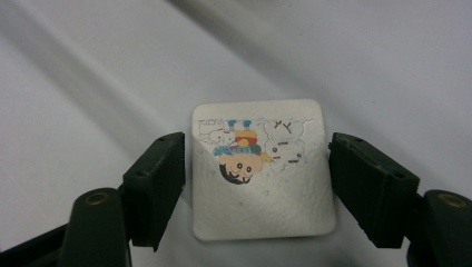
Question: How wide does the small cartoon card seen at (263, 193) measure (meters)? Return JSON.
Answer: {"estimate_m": 0.053}

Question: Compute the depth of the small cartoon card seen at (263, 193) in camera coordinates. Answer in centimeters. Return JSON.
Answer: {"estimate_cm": 10.0}

